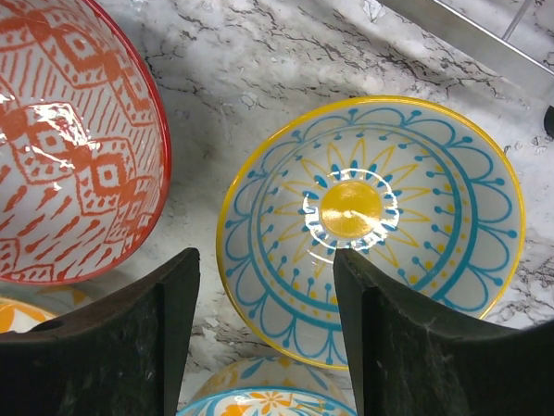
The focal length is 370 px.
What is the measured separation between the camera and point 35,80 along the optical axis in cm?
16.2

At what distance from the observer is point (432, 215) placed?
0.584 ft

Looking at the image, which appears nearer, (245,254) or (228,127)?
(245,254)

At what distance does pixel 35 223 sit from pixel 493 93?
0.741 feet

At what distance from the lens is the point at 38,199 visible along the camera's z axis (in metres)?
0.17

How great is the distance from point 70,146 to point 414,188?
167 millimetres

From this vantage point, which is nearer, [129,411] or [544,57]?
[129,411]

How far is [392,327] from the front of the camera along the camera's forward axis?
75 mm

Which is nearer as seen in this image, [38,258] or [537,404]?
[537,404]

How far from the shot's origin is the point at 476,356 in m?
0.05

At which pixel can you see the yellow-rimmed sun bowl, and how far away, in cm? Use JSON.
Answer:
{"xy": [374, 218], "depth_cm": 18.8}

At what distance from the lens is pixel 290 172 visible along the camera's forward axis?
0.560 ft

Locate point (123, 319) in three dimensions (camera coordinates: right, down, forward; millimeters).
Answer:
(-33, 24, 79)

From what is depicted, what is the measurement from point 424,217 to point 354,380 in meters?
0.10

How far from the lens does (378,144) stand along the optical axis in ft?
0.55

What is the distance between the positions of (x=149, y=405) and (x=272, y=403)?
17.2cm

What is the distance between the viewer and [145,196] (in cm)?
15.4

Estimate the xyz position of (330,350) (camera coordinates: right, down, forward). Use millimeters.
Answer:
(25, 67, 171)
